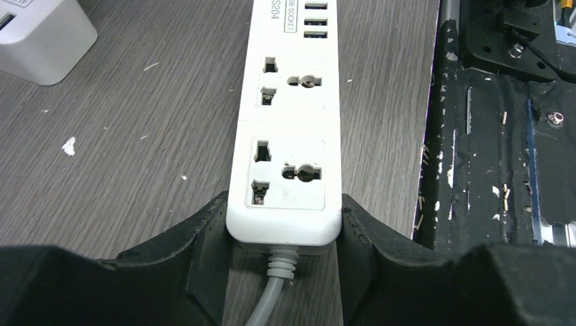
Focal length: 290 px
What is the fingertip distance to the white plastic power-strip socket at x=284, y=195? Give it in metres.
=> About 0.027 m straight-line.
